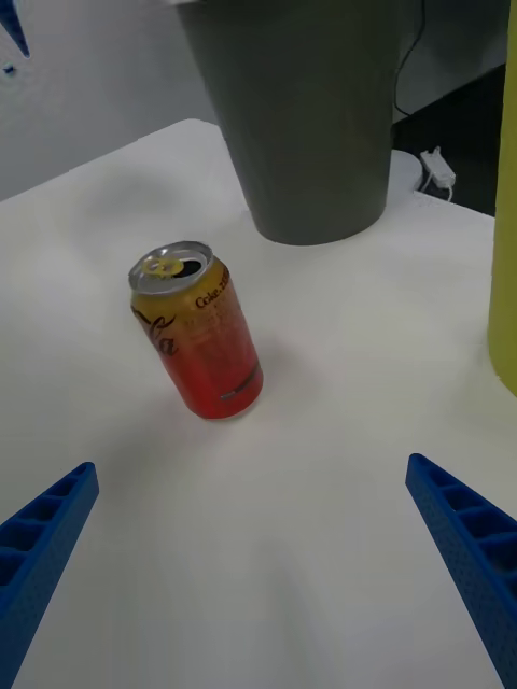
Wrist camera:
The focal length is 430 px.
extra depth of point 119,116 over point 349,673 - 1319 mm
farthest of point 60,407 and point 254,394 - Point 60,407
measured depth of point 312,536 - 250 mm
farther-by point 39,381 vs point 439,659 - 206 mm
